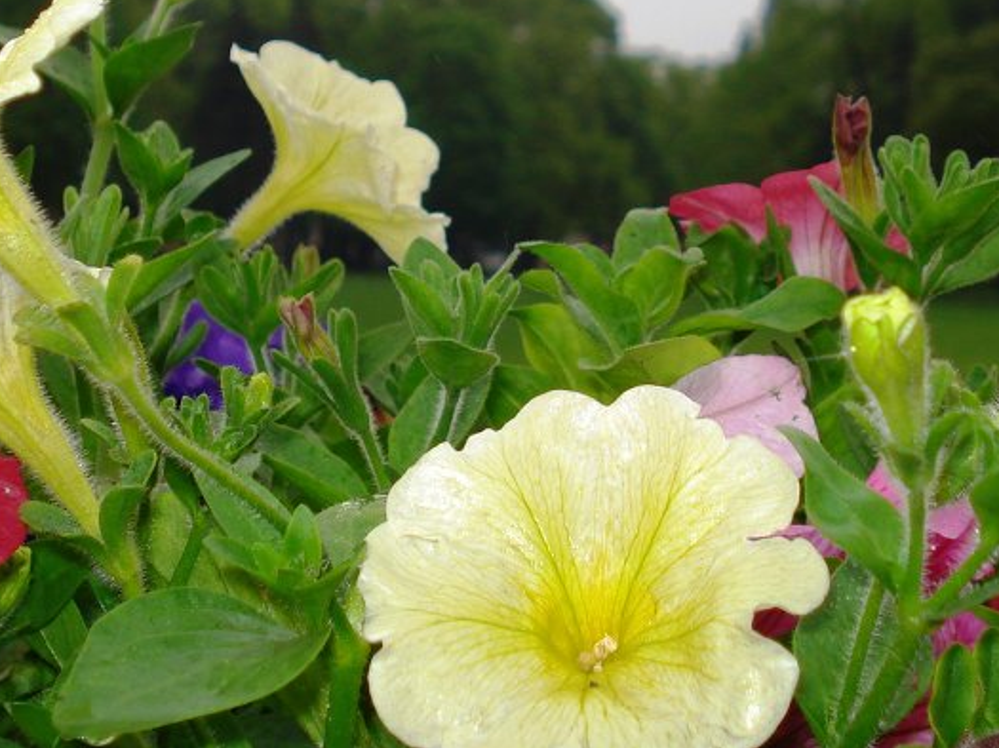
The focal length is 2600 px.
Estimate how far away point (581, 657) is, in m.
0.44
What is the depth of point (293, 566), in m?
0.45
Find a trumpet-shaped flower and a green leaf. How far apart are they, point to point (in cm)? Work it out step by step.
Trumpet-shaped flower: at (587, 598), depth ≈ 44.9 cm
Green leaf: at (177, 663), depth ≈ 44.2 cm
Difference in the image plane ≈ 7.1 cm
Depth difference = 44.9 − 44.2 = 0.7 cm
Straight-line distance = √(difference in the image plane² + depth difference²) = √(7.1² + 0.7²) = 7.1 cm
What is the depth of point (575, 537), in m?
0.45
